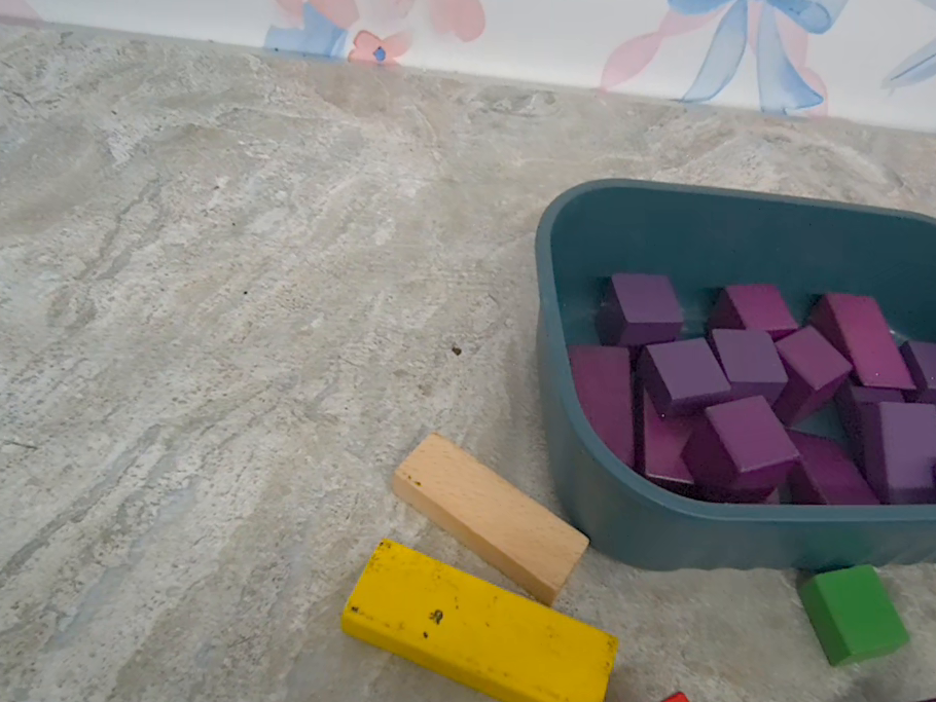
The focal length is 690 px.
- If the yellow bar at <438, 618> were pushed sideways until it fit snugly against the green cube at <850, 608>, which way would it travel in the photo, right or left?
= right
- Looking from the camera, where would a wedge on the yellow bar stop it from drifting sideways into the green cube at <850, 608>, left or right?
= right
